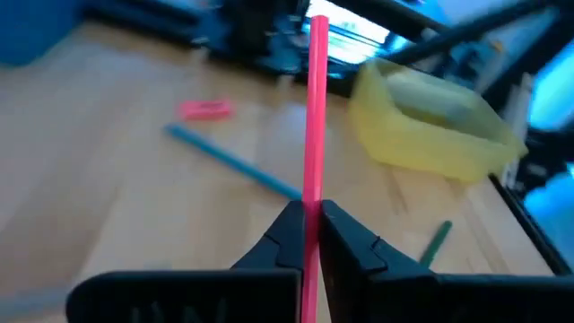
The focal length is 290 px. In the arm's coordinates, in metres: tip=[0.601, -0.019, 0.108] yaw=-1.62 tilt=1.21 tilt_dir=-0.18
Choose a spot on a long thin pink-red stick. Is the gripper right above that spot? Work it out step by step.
Long thin pink-red stick: at (313, 135)
Going straight down, the gripper lands at: (252, 316)
Error right in the image: about -0.007 m, ignoring height (the point only appears right of the landing spot because of the viewpoint)
Error up in the image: about 0.023 m
Image right, in the arm's axes = (cos(yaw), sin(yaw)) = (cos(-1.62), sin(-1.62)) = (-0.049, -0.999)
Image up, in the arm's axes = (-sin(yaw), cos(yaw)) = (0.999, -0.049)
Move = error right * image right + error up * image up = -0.007 * (-0.049, -0.999) + 0.023 * (0.999, -0.049) = (0.023, 0.006) m
Goal = tip + move = (0.601, -0.019) + (0.023, 0.006) = (0.624, -0.013) m
Length of the move = sqrt(0.023^2 + 0.006^2) = 0.024 m
Lined up (within 0.02 m)? 0.024 >= 0.02, so no
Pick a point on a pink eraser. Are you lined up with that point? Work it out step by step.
Pink eraser: at (205, 109)
Going straight down, the gripper lands at: (252, 316)
Error right in the image: about -0.067 m
Error up in the image: about 0.175 m
Image right, in the arm's axes = (cos(yaw), sin(yaw)) = (cos(-1.62), sin(-1.62)) = (-0.049, -0.999)
Image up, in the arm's axes = (-sin(yaw), cos(yaw)) = (0.999, -0.049)
Move = error right * image right + error up * image up = -0.067 * (-0.049, -0.999) + 0.175 * (0.999, -0.049) = (0.178, 0.058) m
Goal = tip + move = (0.601, -0.019) + (0.178, 0.058) = (0.779, 0.039) m
Length of the move = sqrt(0.178^2 + 0.058^2) = 0.187 m
Lined up (within 0.02 m)? 0.187 >= 0.02, so no
